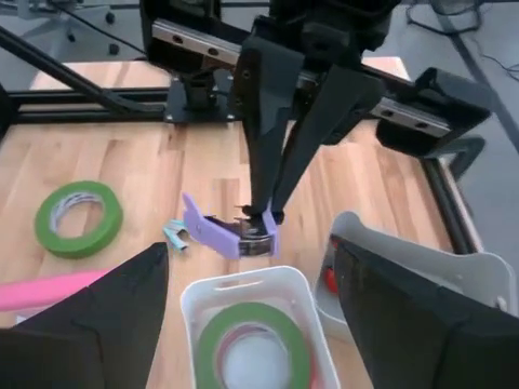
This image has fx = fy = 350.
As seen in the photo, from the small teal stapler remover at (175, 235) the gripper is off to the right.
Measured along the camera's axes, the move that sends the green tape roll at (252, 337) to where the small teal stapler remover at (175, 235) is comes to 10.1 cm left, 11.1 cm up and 8.3 cm forward.
